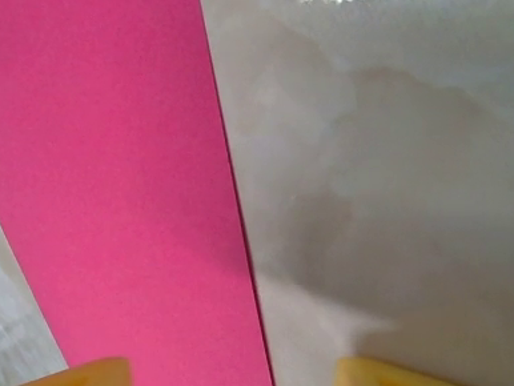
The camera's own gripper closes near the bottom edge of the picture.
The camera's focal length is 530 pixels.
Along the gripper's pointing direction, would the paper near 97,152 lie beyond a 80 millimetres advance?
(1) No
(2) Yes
(1)
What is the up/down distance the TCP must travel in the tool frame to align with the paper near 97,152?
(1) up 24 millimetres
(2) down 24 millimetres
(1)
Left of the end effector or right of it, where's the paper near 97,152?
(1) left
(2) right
(1)
